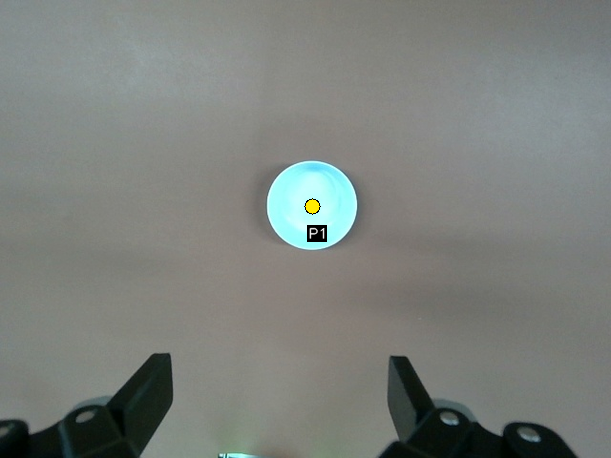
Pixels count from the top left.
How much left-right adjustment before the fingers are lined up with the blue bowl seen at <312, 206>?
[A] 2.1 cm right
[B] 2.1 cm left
A
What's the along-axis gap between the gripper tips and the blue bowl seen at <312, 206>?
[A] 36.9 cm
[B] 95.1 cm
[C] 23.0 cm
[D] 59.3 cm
A
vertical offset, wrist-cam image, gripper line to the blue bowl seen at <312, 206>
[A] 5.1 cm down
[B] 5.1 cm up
B
